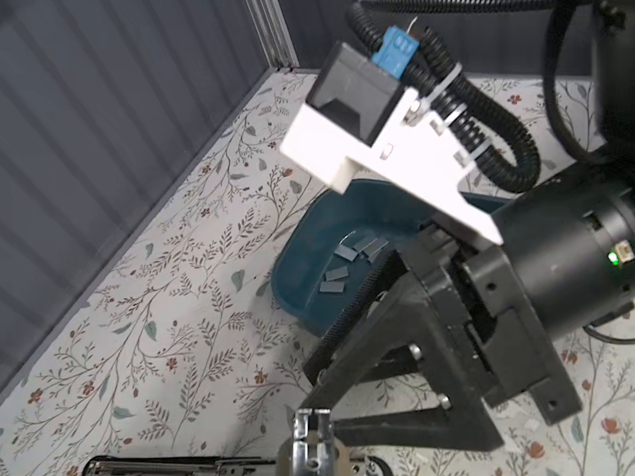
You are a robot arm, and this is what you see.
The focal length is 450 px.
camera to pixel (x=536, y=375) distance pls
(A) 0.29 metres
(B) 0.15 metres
(B)
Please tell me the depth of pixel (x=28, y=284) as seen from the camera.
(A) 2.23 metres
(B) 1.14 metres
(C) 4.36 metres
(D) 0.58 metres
(D)
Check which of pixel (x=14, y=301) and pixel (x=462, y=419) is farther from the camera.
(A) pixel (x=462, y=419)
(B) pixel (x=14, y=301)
(B)
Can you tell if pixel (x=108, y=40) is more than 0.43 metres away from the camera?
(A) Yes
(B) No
(A)
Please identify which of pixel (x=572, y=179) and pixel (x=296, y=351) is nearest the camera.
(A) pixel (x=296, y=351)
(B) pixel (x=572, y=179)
(B)
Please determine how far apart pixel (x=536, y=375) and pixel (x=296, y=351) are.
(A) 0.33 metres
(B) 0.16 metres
(A)
